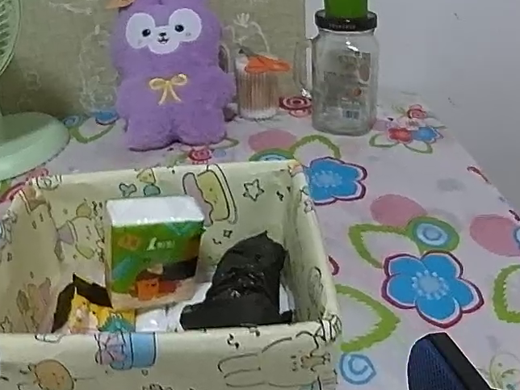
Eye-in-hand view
Question: To put the purple plush on the opposite side of the yellow packet at (85, 308) in the camera's view, should it be moved right or left?
Answer: Left.

Question: Is the purple plush neither left of the centre nor in the exact middle of the photo?
Answer: No.

Question: Centered and lined up on top of the purple plush, would the green tissue pack extend past both ends of it?
Answer: No.

Question: When painting this scene from back to front, would the purple plush be painted before the yellow packet at (85, 308)?
Answer: Yes.

Question: If the goal is to get the yellow cartoon-print fabric box at (174, 385) farther from the photo's vertical midline, should I tap its left or right side?
Answer: Right.

Question: Trimming one side off the image so that the yellow packet at (85, 308) is cut out, which side goes, the left or right?
Answer: Left.

